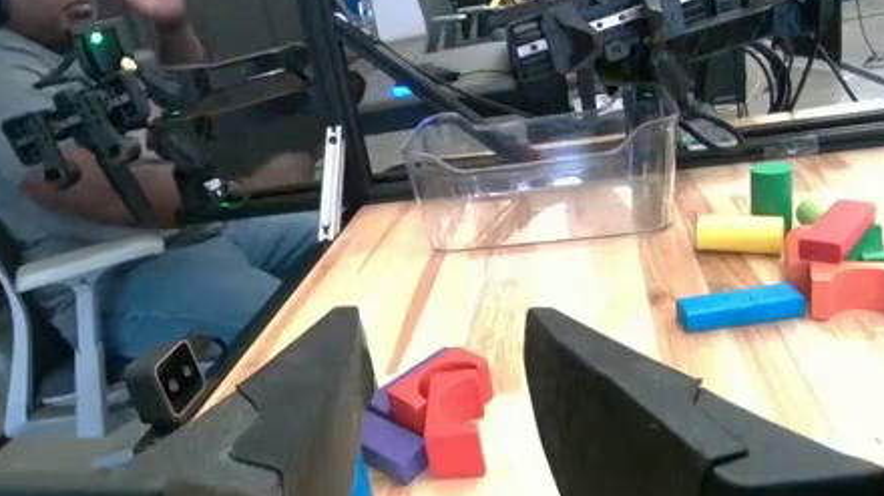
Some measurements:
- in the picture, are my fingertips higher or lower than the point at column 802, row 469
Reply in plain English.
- In the picture, the fingertips appear higher than the point at column 802, row 469.
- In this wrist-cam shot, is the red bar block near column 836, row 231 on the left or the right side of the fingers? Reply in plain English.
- Right for the red bar block near column 836, row 231.
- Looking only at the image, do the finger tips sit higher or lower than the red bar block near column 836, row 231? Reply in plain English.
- The finger tips are lower in the image.
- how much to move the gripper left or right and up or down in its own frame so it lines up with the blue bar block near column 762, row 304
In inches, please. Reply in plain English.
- Move the gripper 9.2 inches to the right and 5.7 inches down.
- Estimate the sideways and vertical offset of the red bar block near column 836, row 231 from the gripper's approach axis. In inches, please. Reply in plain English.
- The in-plane displacement from the gripper axis to the red bar block near column 836, row 231 amounts to 11.3 inches to the right and 4.0 inches down.
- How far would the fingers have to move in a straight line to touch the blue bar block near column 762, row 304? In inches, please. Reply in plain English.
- Something like 15.7 inches.
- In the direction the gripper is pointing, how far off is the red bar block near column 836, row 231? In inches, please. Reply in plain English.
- Around 12.3 inches to go.
